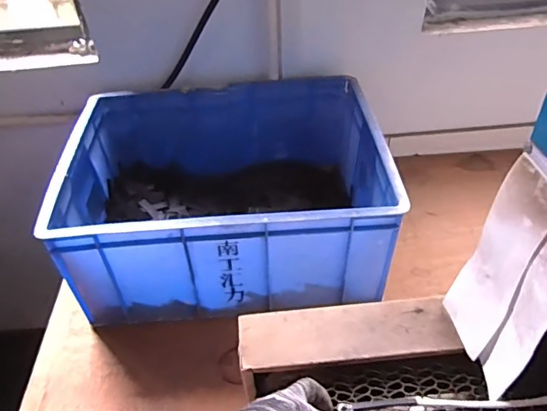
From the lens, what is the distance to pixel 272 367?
1.626ft

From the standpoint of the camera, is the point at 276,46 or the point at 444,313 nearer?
the point at 444,313

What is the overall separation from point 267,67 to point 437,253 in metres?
0.491

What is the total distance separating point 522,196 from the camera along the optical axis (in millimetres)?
411

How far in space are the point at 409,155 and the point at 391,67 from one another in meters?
0.238

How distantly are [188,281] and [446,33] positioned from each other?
68.8 cm

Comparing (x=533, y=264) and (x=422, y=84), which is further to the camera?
(x=422, y=84)

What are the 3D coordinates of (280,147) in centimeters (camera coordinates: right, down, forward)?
(1.6, -12.9, 105.6)

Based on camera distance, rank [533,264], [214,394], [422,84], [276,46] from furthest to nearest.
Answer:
[422,84], [276,46], [214,394], [533,264]

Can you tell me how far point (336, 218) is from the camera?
663mm

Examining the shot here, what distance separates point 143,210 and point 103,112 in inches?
8.03

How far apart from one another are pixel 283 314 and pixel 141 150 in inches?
23.55

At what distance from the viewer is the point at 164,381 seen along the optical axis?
0.720 m

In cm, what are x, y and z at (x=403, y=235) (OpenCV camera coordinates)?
(25.4, 5.9, 92.9)

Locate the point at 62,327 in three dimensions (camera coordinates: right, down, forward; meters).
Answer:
(-0.362, 0.208, 0.794)

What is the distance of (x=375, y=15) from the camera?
893 millimetres

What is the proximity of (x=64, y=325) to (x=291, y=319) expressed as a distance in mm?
468

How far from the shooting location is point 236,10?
0.843 metres

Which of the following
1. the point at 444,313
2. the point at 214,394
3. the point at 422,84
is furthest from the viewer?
the point at 422,84

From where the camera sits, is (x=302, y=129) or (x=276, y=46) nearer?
(x=276, y=46)

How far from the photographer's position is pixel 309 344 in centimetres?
51.2

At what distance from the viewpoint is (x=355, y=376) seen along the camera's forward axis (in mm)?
508

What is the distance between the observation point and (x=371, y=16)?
894 millimetres
